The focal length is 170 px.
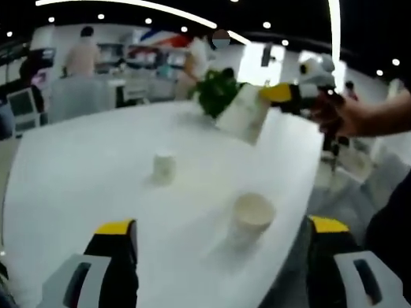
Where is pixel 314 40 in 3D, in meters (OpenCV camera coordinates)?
(2.923, -3.115, 3.075)

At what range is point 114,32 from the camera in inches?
133.13

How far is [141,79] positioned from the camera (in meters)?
2.567

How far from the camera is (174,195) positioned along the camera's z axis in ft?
1.338

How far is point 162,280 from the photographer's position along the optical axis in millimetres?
214

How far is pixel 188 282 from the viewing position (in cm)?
21.6

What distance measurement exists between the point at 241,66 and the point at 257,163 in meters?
5.566

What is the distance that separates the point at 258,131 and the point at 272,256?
0.249 m

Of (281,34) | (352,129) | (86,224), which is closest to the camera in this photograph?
(352,129)

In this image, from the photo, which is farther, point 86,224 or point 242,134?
point 86,224

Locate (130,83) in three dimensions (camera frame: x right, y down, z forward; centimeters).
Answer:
(-130.3, -118.4, 246.0)

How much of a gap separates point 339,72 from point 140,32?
607.9cm

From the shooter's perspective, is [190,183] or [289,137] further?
[289,137]

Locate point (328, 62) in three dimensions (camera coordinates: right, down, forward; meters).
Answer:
(0.231, -0.174, 0.220)

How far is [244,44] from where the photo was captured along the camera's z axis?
4.851 m

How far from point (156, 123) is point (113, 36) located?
4.773 meters

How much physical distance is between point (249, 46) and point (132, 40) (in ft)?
12.519

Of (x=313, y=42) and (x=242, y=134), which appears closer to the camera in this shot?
(x=242, y=134)

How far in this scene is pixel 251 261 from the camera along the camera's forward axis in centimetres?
26.2

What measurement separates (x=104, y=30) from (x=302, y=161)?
5.469m

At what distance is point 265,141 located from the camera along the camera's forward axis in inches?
32.75

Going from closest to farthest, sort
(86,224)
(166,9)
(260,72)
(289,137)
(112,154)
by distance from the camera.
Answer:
1. (86,224)
2. (112,154)
3. (289,137)
4. (166,9)
5. (260,72)

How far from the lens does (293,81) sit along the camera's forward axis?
4230 millimetres
